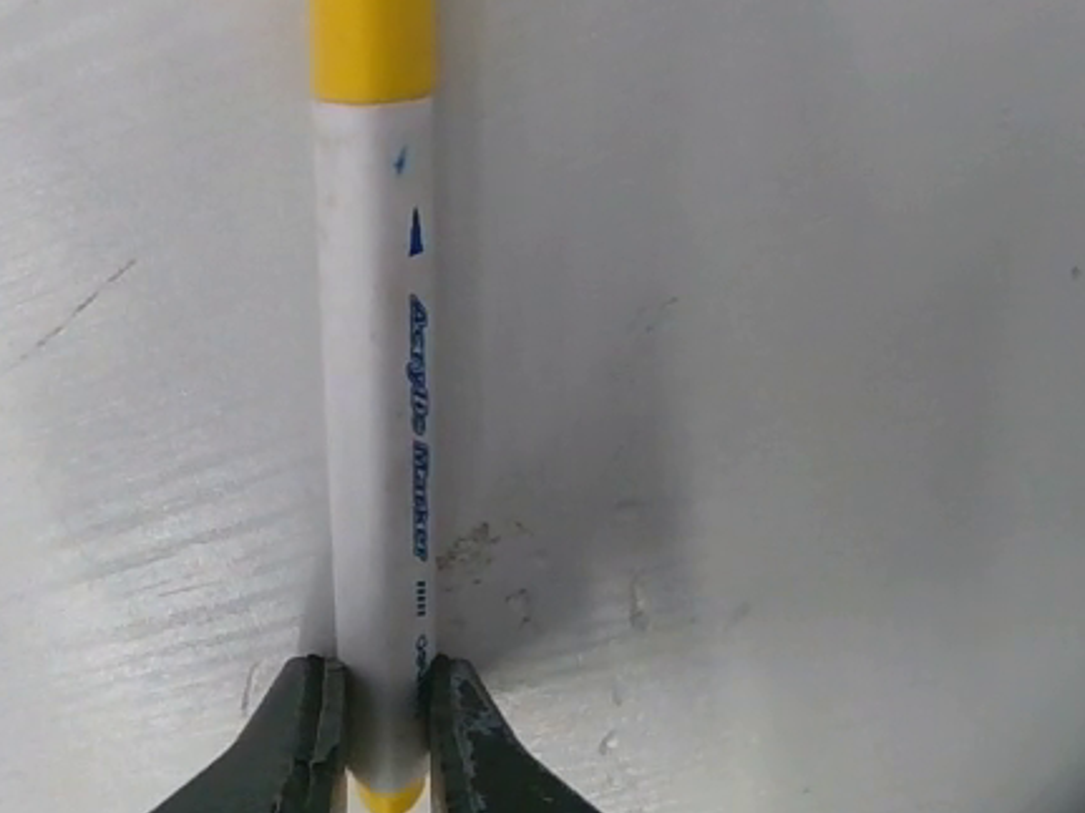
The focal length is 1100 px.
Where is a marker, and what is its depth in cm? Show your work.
Location: (363, 152)
Edge pixels: (325, 376), (428, 371)
Size in pixels = √((428 - 325)² + (376 - 371)²) = 103 px
Physical size ≈ 1.1 cm
Distance = focal length × physical size / size in pixels = 1100 × 1.1 / 103 = 11.7 cm
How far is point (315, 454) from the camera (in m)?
0.136
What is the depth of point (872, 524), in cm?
13.9
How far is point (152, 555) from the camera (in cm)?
14.6
